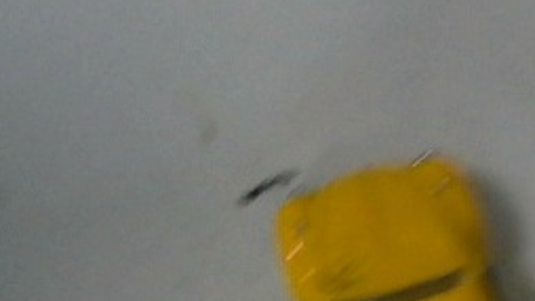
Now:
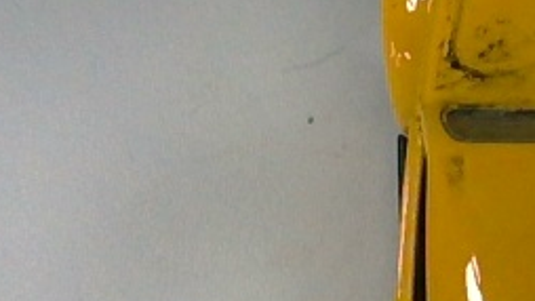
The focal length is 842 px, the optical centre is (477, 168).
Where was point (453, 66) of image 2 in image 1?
moved
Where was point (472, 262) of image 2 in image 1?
moved
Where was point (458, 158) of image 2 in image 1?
moved
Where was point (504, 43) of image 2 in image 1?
moved
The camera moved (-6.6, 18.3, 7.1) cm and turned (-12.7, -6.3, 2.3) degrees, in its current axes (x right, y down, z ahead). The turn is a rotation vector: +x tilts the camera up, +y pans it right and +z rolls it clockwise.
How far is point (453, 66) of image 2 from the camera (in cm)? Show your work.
Match in image 1: it moved, so can't triangulate
Depth ≈ 9.1 cm
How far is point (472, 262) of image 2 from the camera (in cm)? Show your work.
Match in image 1: it moved, so can't triangulate
Depth ≈ 8.2 cm
